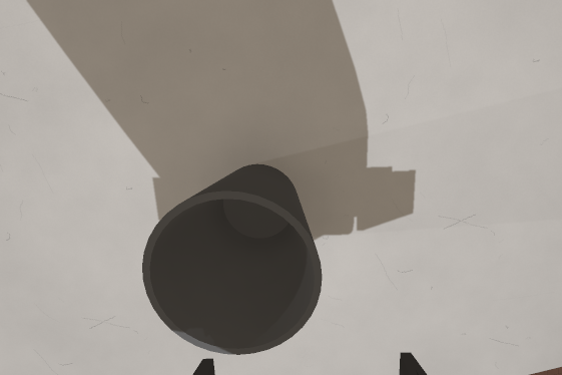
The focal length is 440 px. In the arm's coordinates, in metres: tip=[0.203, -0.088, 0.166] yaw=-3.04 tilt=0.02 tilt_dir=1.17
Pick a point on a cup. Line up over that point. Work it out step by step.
Cup: at (234, 264)
Where the gripper would land: (305, 235)
Offset right in the picture ≈ -0.039 m
Offset up in the picture ≈ -0.001 m
Picture right, in the arm's axes = (cos(yaw), sin(yaw)) = (cos(-3.04), sin(-3.04)) = (-0.995, -0.101)
Picture up, in the arm's axes = (-sin(yaw), cos(yaw)) = (0.101, -0.995)
Move = offset right × picture right + offset up × picture up = -0.039 × (-0.995, -0.101) + (-0.001) × (0.101, -0.995) = (0.039, 0.005) m
Target = tip + move = (0.203, -0.088) + (0.039, 0.005) = (0.242, -0.083) m
Length of the move = √(0.039² + 0.005²) = 0.039 m
Lined up to begin with (within 0.02 m)? 0.039 ≥ 0.02, so no
